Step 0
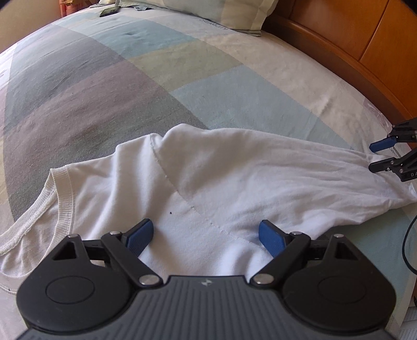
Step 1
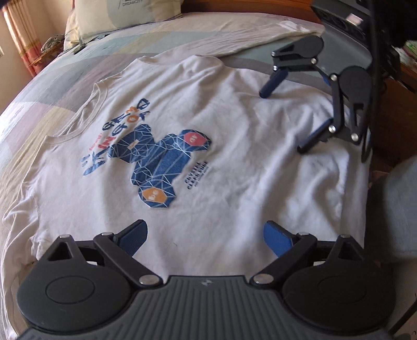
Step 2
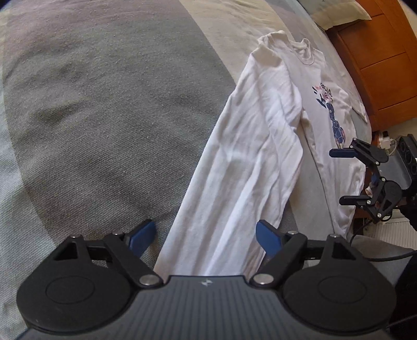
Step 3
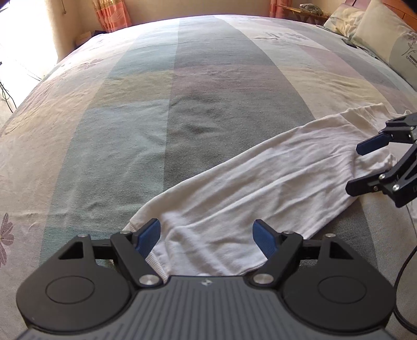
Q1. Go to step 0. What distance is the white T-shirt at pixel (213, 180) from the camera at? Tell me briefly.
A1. The white T-shirt at pixel (213, 180) sits about 179 mm away.

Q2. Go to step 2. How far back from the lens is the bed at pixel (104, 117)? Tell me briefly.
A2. 141 mm.

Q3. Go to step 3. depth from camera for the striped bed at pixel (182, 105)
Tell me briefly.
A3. 305 mm from the camera.

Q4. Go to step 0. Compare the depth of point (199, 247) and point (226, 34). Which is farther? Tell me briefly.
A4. Looks like point (226, 34).

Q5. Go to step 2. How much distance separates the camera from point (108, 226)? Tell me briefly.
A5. Its depth is about 132 mm.

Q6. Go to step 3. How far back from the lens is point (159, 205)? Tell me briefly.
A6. Roughly 200 mm.

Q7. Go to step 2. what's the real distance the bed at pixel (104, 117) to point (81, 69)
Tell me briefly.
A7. approx 57 mm

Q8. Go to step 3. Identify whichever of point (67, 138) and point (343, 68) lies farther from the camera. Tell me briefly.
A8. Point (343, 68) is the more distant one.

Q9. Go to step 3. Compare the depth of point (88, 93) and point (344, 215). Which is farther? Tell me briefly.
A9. It would be point (88, 93).

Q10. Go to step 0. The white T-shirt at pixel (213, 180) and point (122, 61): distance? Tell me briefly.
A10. Estimated: 269 mm.

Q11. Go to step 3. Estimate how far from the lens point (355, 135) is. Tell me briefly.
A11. Close to 252 mm.

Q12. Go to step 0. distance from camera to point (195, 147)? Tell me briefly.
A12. Close to 183 mm.

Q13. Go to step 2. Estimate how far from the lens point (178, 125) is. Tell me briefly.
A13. It's roughly 177 mm from the lens.

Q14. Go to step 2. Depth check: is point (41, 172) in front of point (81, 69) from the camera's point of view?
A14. Yes

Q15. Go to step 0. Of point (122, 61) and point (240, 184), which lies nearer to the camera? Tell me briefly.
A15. Point (240, 184), it seems.

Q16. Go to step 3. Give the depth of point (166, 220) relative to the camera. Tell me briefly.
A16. 191 mm.

